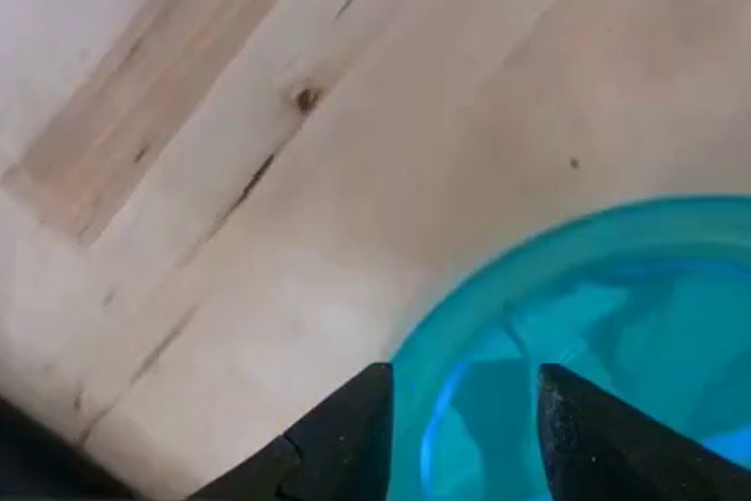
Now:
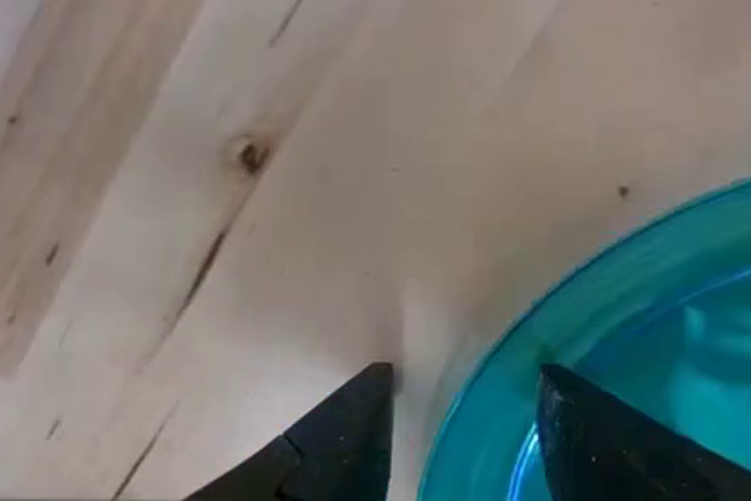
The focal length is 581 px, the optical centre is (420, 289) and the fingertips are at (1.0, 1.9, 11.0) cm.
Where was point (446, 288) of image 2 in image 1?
[427, 229]
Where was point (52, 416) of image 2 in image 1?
[109, 288]
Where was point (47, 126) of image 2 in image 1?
[159, 56]
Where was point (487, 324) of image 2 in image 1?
[451, 267]
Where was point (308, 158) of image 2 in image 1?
[346, 109]
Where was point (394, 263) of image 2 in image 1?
[394, 201]
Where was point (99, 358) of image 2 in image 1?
[156, 246]
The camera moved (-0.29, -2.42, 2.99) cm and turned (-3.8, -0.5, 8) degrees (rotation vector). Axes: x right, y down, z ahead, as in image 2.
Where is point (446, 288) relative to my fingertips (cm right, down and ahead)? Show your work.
In image 1: (427, 229)
Lens distortion: small
Without the rotation = (427, 229) rotated by (3.8, 0.5, -8) degrees = (421, 189)
Disparity in y = 189 − 288 = -99 px
Pixels from centre = 189 − 289 = -100 px
Depth = (focal length × move down − pixels from centre × move ahead) ÷ disparity = (581 × (-2.42) − (-100) × 2.99) ÷ (-99) = (-1406.02 − (-299)) ÷ (-99) = -1107.02 ÷ (-99) = 11.2 cm
Right of the camera = (x − centre x) × depth ÷ focal length = (446 − 420) × 11.2 ÷ 581 = 0.5 cm
Down from the camera = (y − centre y) × depth ÷ focal length = (288 − 289) × 11.2 ÷ 581 = 0.0 cm
From the fingertips = (right, down, depth) − fingertips = (0.5, 0.0, 11.2) − (1.0, 1.9, 11.0) = (-0.5, -1.9, 0.2) cm
Would closing now pinch that exact spot? maybe
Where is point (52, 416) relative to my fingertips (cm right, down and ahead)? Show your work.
In image 1: (109, 288)
Lens distortion: small
Without the rotation = (109, 288) rotated by (3.8, 0.5, -8) degrees = (116, 292)
Disparity in y = 292 − 416 = -124 px
Pixels from centre = 292 − 289 = 3 px
Depth = (focal length × move down − pixels from centre × move ahead) ÷ disparity = (581 × (-2.42) − 3 × 2.99) ÷ (-124) = (-1406.02 − 8.97) ÷ (-124) = -1414.99 ÷ (-124) = 11.4 cm
Right of the camera = (x − centre x) × depth ÷ focal length = (52 − 420) × 11.4 ÷ 581 = -7.2 cm
Down from the camera = (y − centre y) × depth ÷ focal length = (416 − 289) × 11.4 ÷ 581 = 2.5 cm
From the fingertips = (right, down, depth) − fingertips = (-7.2, 2.5, 11.4) − (1.0, 1.9, 11.0) = (-8.2, 0.6, 0.4) cm
Would closing now pinch that exact spot? no
